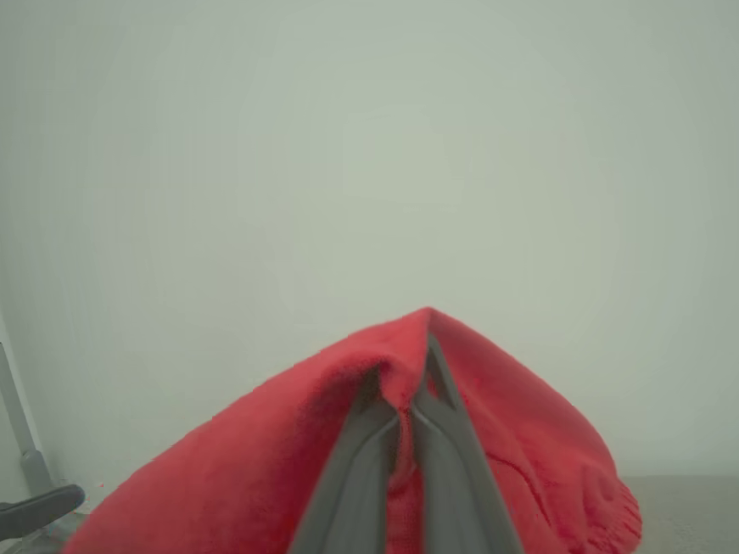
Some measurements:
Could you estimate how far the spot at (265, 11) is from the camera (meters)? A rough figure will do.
Measured from the camera, the spot at (265, 11) is 0.60 m away.
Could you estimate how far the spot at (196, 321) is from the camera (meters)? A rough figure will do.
Measured from the camera, the spot at (196, 321) is 0.74 m away.
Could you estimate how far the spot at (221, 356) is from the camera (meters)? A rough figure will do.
Measured from the camera, the spot at (221, 356) is 0.74 m away.
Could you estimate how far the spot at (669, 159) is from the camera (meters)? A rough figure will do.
Measured from the camera, the spot at (669, 159) is 0.50 m away.
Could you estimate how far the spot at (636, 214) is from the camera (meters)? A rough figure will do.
Measured from the camera, the spot at (636, 214) is 0.53 m away.
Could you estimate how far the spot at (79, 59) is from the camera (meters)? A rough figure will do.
Measured from the camera, the spot at (79, 59) is 0.68 m away.
